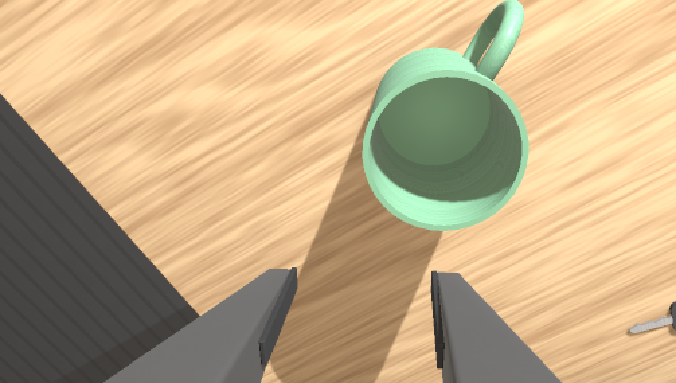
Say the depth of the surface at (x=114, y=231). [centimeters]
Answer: About 122.7 cm from the camera.
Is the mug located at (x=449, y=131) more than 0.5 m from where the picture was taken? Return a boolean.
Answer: False
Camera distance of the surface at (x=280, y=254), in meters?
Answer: Somewhere near 0.381 m.
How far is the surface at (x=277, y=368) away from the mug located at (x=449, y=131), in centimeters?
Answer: Looks like 23.1 cm.
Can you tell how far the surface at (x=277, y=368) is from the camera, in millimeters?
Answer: 417 mm.
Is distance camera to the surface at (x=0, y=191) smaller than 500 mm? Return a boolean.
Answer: False
